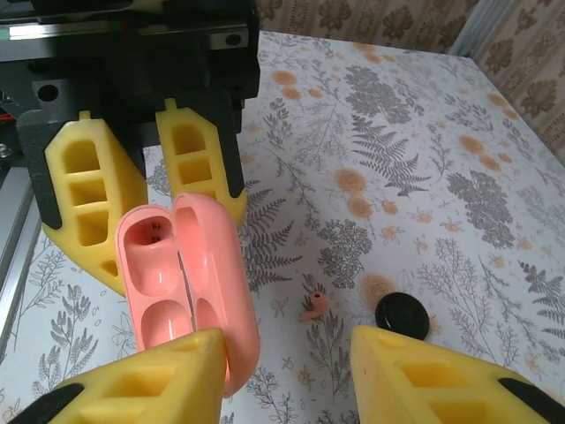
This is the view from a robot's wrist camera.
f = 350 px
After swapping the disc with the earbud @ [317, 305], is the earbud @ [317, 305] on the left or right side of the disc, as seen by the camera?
right
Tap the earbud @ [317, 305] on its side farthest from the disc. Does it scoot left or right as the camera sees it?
right
